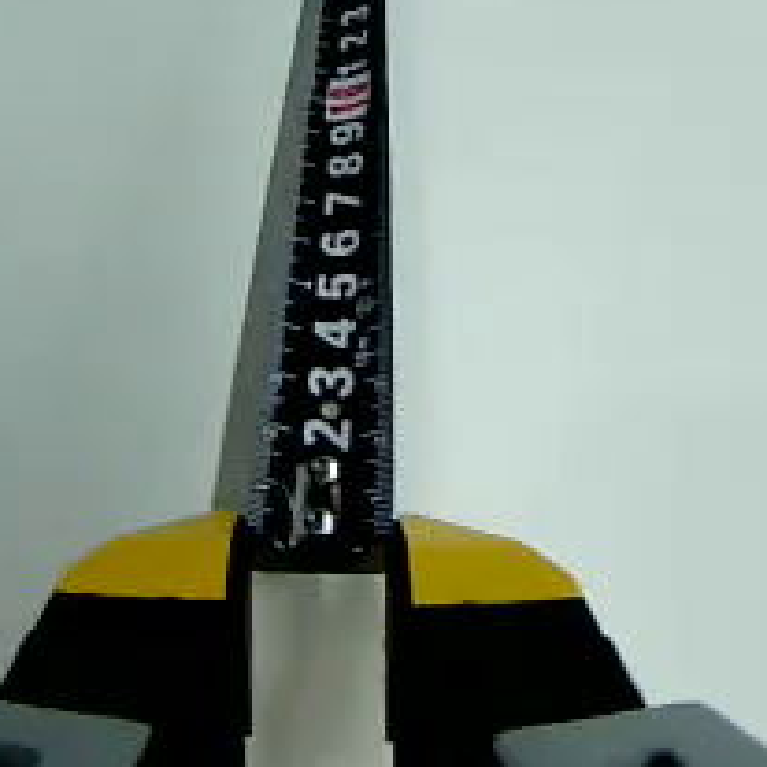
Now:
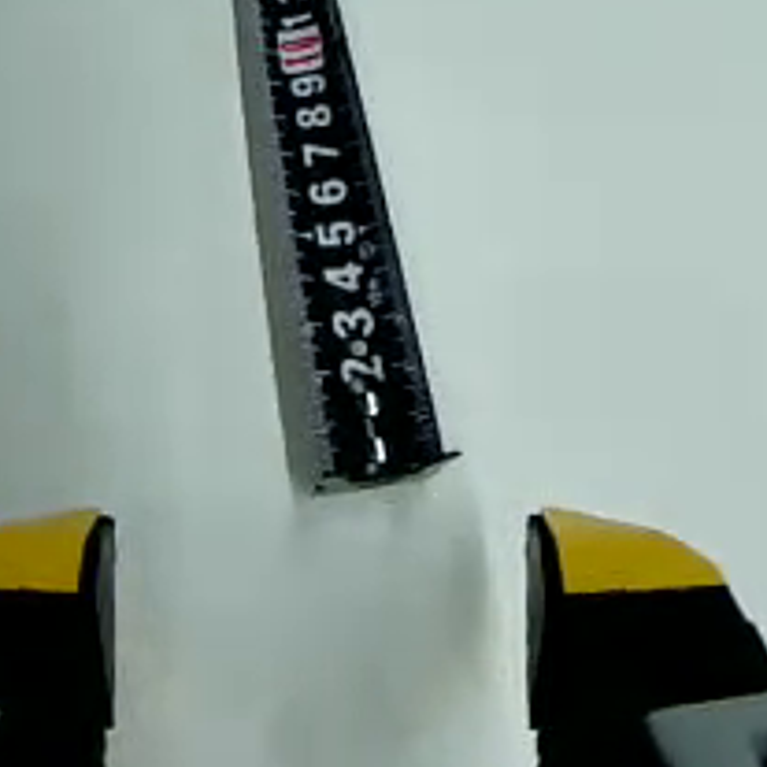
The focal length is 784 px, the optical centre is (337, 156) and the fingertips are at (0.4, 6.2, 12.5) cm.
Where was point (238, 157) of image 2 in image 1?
[260, 197]
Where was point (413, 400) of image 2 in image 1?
[373, 477]
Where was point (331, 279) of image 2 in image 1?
[320, 332]
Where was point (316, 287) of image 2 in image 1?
[301, 337]
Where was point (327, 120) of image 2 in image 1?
[358, 169]
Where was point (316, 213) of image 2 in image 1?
[323, 263]
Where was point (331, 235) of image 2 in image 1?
[332, 287]
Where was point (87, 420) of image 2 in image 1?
[94, 447]
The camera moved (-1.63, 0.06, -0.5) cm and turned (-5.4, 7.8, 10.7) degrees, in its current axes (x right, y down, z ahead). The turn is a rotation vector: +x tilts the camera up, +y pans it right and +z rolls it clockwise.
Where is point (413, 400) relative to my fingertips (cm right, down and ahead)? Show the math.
In image 1: (373, 477)
Lens distortion: noticeable, but triangulation still works here
Corrected for the turn = (373, 477) rotated by (5.4, -7.8, -10.7) degrees = (318, 392)
Disparity in x = 318 - 413 = -95 px
Pixels from centre = 318 - 337 = -19 px
Depth = (focal length × move right - pixels from centre × move ahead) / disparity = (784 × (-1.63) - (-19) × (-0.5)) / (-95) = (-1277.92 - 9.5) / (-95) = -1287.42 / (-95) = 13.6 cm
Right of the camera ≈ 1.4 cm
Down from the camera ≈ 4.4 cm
Offset = (right, down, depth) - fingertips = (1.4, 4.4, 13.6) - (0.4, 6.2, 12.5) = (1.0, -1.8, 1.1) cm
Between the fingers? maybe
